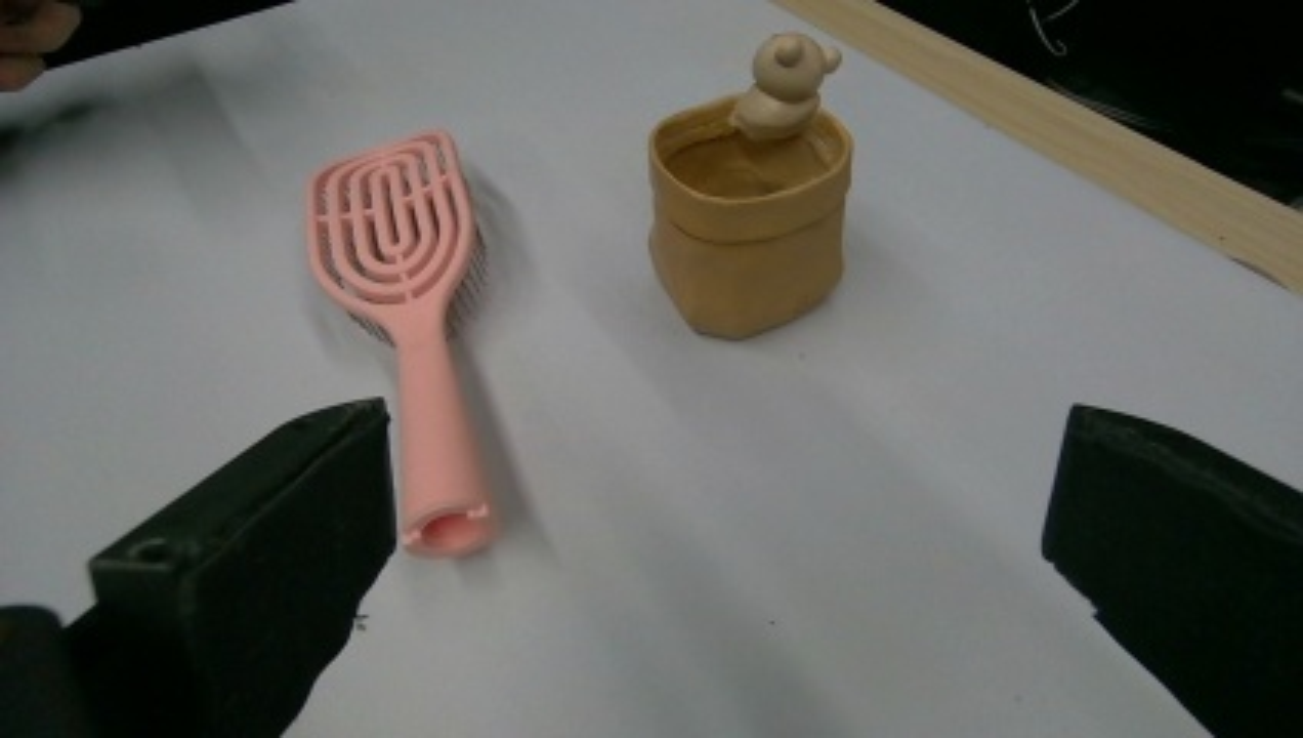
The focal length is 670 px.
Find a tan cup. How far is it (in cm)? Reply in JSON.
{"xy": [736, 219], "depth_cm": 23.8}
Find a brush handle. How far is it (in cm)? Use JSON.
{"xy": [447, 508], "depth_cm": 21.3}
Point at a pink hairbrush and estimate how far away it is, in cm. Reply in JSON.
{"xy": [391, 216], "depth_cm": 30.5}
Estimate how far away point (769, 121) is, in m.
0.262
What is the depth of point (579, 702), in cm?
21.1
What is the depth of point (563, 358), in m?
0.291
